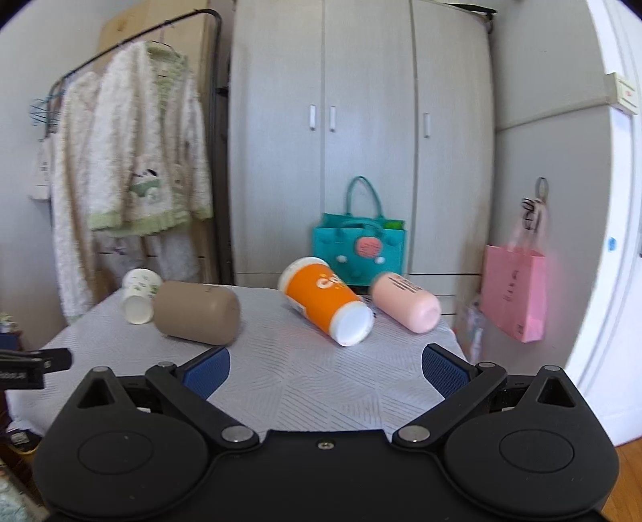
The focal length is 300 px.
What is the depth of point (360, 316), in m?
0.363
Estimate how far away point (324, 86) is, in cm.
91.6
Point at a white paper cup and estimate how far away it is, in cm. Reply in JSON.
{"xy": [141, 283], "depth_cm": 40.6}
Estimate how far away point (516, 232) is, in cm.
82.6
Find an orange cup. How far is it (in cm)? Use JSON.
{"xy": [313, 288], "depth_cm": 39.6}
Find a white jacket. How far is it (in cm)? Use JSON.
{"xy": [150, 182], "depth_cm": 73.0}
